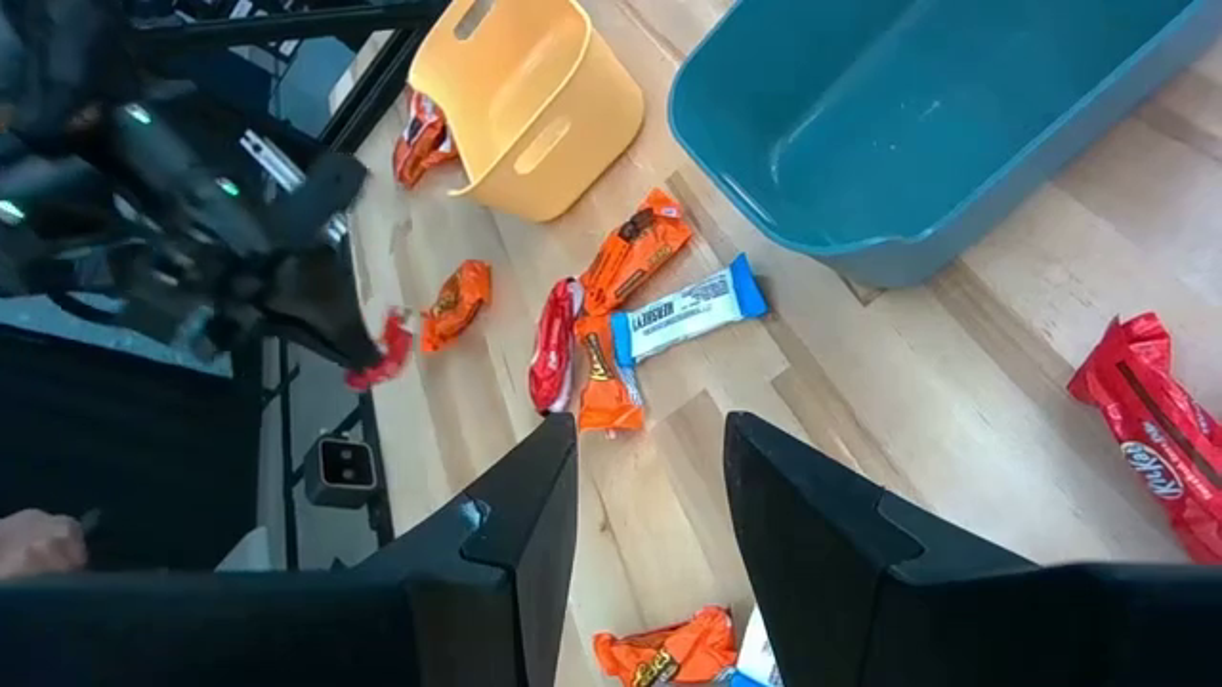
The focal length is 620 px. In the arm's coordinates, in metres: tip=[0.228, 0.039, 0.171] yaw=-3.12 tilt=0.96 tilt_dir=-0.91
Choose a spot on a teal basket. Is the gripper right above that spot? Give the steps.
Teal basket: at (881, 115)
Spot straight below the gripper: (942, 514)
Error right in the picture ~ 0.007 m (as if seen from straight overhead; perspective puts the point's pixel left of the landing spot)
Error up in the picture ~ 0.185 m
Picture right, in the arm's axes = (cos(yaw), sin(yaw)) = (cos(-3.12), sin(-3.12)) = (-1.000, -0.022)
Picture up, in the arm's axes = (-sin(yaw), cos(yaw)) = (0.022, -1.000)
Move = error right * picture right + error up * picture up = 0.007 * (-1.000, -0.022) + 0.185 * (0.022, -1.000) = (-0.003, -0.185) m
Target = tip + move = (0.228, 0.039) + (-0.003, -0.185) = (0.225, -0.146) m
Distance to move = sqrt((-0.003)**2 + (-0.185)**2) = 0.185 m
Lined up (within 0.02 m)? 0.185 >= 0.02, so no
